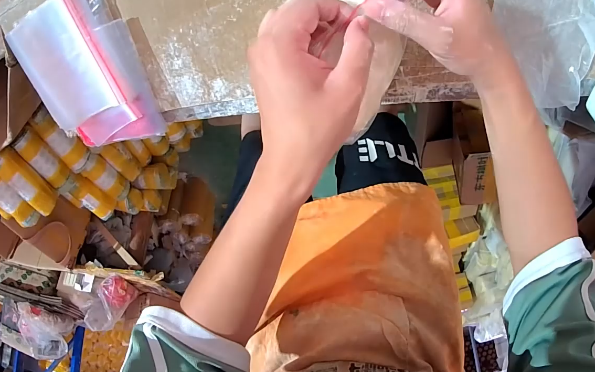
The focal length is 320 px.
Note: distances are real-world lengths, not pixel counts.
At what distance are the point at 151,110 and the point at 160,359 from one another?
1.056ft

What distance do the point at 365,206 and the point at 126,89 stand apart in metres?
0.38

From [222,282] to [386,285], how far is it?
0.809 ft

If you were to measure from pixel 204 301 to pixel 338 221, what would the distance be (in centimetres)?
24.8

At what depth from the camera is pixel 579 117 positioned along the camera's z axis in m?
0.49

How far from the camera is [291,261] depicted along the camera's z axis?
0.46 metres

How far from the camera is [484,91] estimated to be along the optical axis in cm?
21.8

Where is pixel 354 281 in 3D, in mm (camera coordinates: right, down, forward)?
(77, 134, 429)

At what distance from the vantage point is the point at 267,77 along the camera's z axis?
19.2 cm

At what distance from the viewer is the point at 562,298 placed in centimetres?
21.1

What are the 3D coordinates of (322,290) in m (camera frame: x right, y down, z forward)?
(0.033, 0.145, 0.429)

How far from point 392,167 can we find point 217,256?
0.35m

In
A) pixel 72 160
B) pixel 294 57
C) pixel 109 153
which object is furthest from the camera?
pixel 109 153

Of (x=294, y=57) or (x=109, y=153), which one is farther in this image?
(x=109, y=153)

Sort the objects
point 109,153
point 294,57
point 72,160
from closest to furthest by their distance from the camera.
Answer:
point 294,57, point 72,160, point 109,153

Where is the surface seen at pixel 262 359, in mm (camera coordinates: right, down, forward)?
(-55, 261, 432)

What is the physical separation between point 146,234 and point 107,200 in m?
0.21

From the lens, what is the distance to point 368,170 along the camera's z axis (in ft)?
1.75

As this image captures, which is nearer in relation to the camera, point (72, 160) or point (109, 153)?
point (72, 160)

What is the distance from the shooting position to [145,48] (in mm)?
348

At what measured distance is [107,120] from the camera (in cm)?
40.8

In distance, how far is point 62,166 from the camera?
2.443 feet
